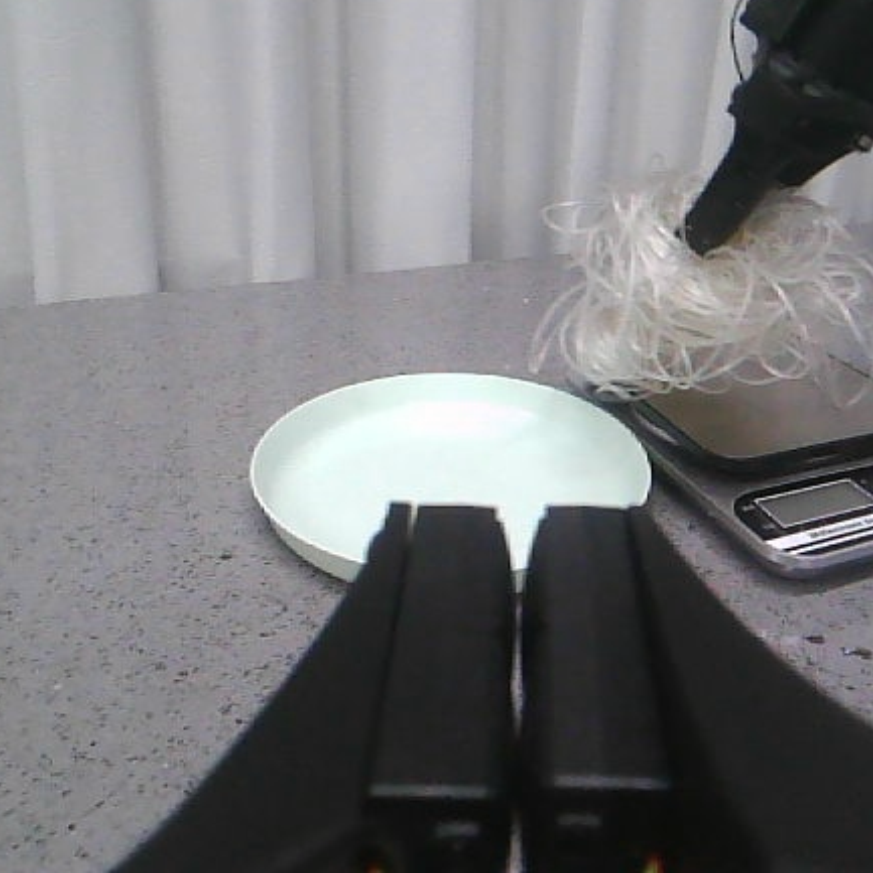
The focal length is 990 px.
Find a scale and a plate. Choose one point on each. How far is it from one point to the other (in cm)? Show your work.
Scale: at (825, 484), depth ~ 45.2 cm
Plate: at (515, 448), depth ~ 50.8 cm
Difference in the image plane ~ 14.2 cm
Depth difference = 50.8 - 45.2 = 5.6 cm
Total distance = sqrt(difference in the image plane**2 + depth difference**2) = sqrt(14.2**2 + 5.6**2) = 15.3 cm
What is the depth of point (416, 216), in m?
0.789
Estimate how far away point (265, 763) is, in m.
0.071
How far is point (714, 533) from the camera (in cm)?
44.9
